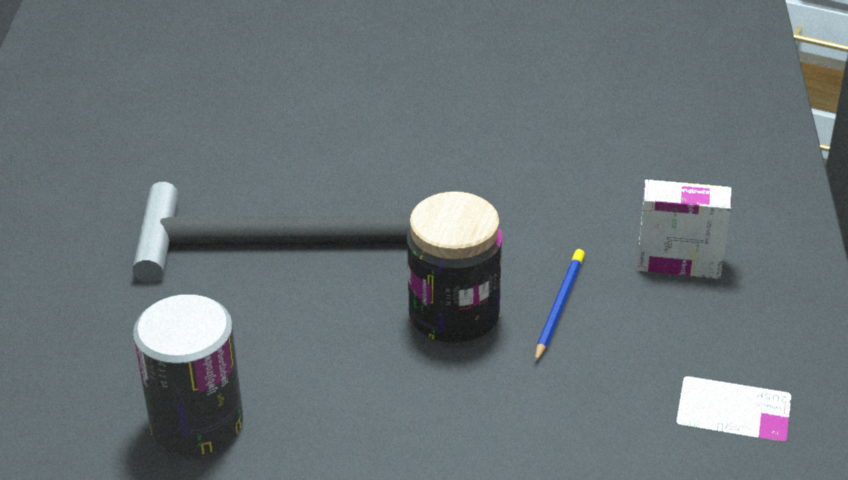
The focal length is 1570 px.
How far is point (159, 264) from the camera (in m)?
1.375
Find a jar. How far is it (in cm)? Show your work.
Location: (454, 267)
Opposite edges: (454, 192), (454, 342)
Size in pixels = 342 − 192 = 150 px
Physical size ≈ 12.5 cm
Distance from the camera = focal length × physical size ÷ size in pixels = 1570 × 12.5 ÷ 150 = 130.8 cm
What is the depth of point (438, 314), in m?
1.300
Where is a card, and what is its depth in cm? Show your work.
Location: (734, 409)
Opposite edges: (681, 400), (788, 417)
Size in pixels = √((788 − 681)² + (417 − 400)²) = 108 px
Physical size ≈ 8.5 cm
Distance from the camera = focal length × physical size ÷ size in pixels = 1570 × 8.5 ÷ 108 = 123.6 cm
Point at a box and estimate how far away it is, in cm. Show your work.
Location: (683, 229)
Opposite edges: (641, 225), (726, 233)
Size in pixels = √((726 − 641)² + (233 − 225)²) = 85 px
Physical size ≈ 7.2 cm
Distance from the camera = focal length × physical size ÷ size in pixels = 1570 × 7.2 ÷ 85 = 133.0 cm
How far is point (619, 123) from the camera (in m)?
1.562
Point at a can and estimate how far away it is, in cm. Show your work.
Location: (189, 374)
Opposite edges: (176, 296), (204, 453)
Size in pixels = √((204 − 176)² + (453 − 296)²) = 159 px
Physical size ≈ 12.5 cm
Distance from the camera = focal length × physical size ÷ size in pixels = 1570 × 12.5 ÷ 159 = 123.4 cm
